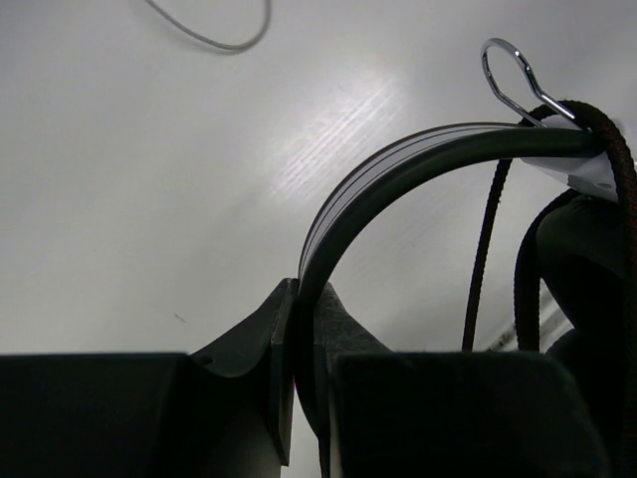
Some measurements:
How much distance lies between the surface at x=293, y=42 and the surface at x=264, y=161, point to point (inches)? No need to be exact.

4

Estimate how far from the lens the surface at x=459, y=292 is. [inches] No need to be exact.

13

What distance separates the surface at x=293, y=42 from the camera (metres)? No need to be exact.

0.35

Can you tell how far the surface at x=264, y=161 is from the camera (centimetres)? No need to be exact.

35

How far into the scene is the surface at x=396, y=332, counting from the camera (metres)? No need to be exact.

0.32

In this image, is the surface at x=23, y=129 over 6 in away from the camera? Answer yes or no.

yes

